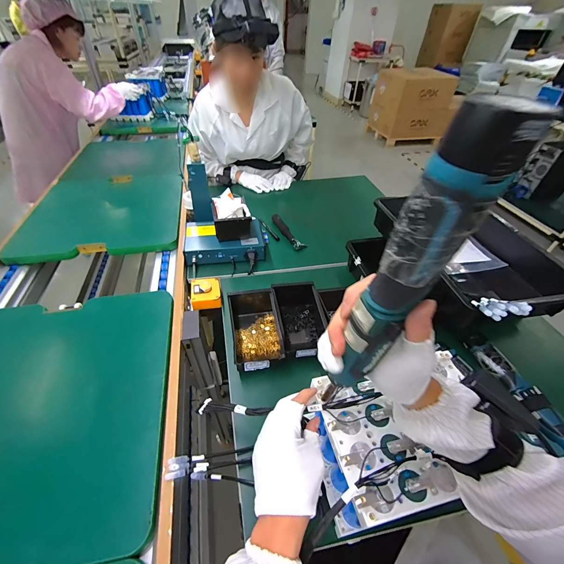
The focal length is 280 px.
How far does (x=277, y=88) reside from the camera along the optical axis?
1031mm

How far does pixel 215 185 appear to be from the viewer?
1.24 m

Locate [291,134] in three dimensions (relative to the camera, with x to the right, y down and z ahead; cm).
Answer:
(3.5, -58.3, 114.8)

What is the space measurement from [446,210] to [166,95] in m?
2.47

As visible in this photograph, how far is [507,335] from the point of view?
66.4 centimetres

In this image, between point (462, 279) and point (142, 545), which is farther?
point (462, 279)

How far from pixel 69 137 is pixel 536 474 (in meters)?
2.12

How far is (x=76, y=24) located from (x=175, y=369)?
1.82 meters

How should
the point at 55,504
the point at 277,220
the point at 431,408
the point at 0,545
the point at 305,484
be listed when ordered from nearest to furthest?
the point at 431,408 → the point at 305,484 → the point at 0,545 → the point at 55,504 → the point at 277,220

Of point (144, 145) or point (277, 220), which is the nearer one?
point (277, 220)

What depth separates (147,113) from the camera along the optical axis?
5.597 ft

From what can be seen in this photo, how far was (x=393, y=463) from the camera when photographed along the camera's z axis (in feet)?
1.09

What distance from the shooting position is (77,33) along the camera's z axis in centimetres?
138.3

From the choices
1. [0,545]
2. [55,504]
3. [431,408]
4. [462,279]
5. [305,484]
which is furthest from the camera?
[462,279]

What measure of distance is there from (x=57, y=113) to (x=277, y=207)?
1.29m

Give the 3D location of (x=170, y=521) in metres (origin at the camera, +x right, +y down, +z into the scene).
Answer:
(-0.156, 0.334, 0.363)

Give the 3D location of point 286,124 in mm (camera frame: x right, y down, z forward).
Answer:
(14, -598, 1105)

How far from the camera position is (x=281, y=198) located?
1189mm

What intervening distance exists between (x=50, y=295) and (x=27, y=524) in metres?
1.01

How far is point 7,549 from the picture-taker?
331 millimetres

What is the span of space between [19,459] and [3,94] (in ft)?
5.42

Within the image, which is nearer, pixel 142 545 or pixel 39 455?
pixel 142 545

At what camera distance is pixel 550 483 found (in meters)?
0.25
